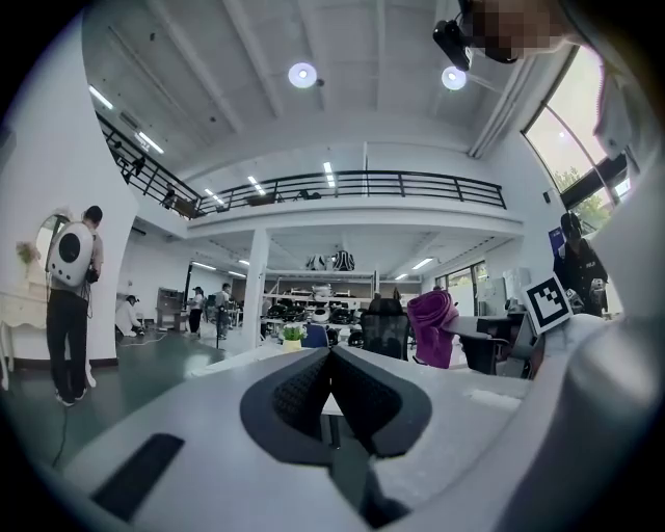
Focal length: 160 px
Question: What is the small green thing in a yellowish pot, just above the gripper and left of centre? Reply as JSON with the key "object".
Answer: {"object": "potted plant"}

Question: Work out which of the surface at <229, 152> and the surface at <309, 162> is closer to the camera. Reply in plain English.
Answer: It looks like the surface at <229, 152> is nearer.

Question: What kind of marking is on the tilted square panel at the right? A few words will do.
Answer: Black and white blocky marker pattern

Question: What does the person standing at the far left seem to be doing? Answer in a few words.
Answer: Standing with a white backpack on

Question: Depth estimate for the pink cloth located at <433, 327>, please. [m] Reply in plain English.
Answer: Depth: 0.20 meters.

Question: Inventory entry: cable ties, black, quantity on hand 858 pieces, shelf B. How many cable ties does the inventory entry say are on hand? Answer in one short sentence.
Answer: The entry lists 858 pieces on hand.

